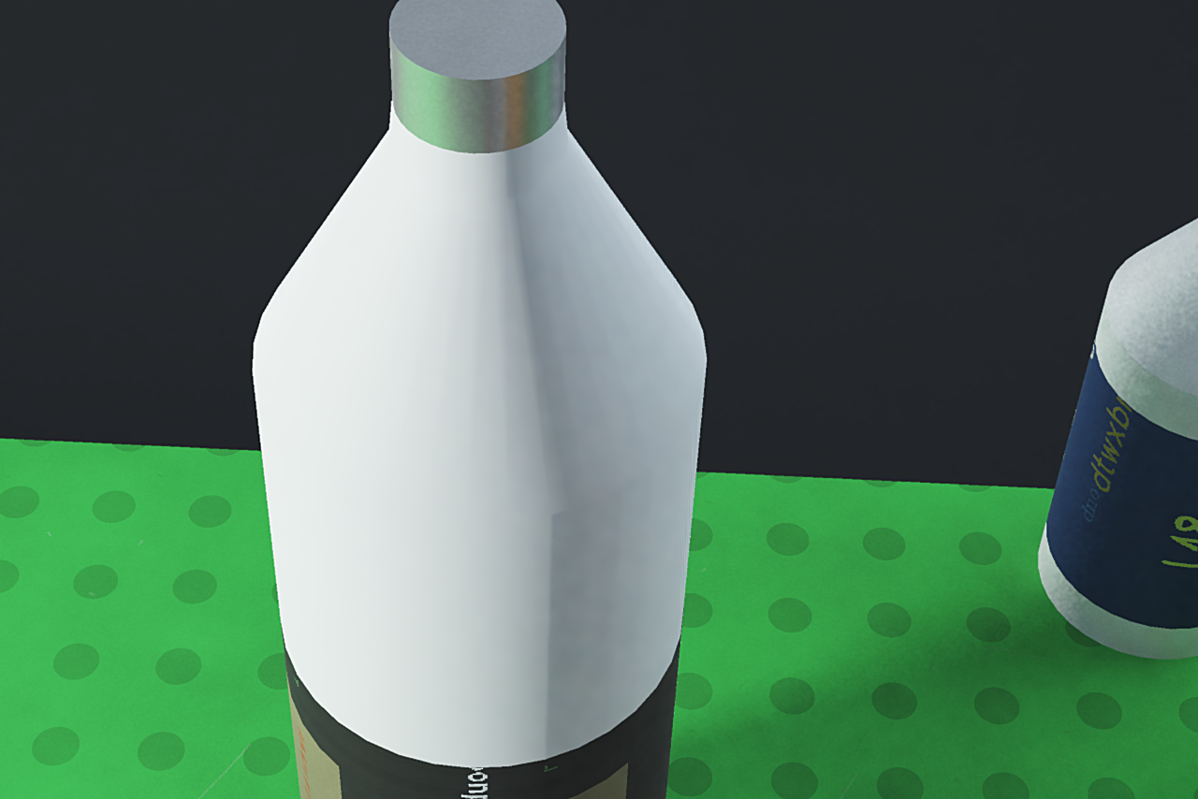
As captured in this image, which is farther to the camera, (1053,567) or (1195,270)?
(1053,567)

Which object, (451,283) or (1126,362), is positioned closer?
(451,283)

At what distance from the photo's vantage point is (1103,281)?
6.046 ft

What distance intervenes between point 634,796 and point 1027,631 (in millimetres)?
226

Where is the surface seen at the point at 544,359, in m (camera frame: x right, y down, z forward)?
(-0.010, -0.007, 0.405)

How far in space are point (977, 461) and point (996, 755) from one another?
1.055 metres

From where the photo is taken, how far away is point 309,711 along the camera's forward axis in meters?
0.486

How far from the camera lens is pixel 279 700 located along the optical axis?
667 millimetres

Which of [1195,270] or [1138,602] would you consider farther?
[1138,602]

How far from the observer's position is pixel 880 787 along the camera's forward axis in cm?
65.3

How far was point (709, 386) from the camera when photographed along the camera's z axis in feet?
5.730

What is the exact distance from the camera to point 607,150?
6.352 feet

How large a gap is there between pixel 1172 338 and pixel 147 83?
58.89 inches

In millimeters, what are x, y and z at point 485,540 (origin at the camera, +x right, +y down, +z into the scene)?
(-21, 26, 415)

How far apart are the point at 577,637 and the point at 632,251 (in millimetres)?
79

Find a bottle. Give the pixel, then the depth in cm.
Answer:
[480, 444], 40.7 cm

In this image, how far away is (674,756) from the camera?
658 mm

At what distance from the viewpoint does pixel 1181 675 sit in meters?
0.684
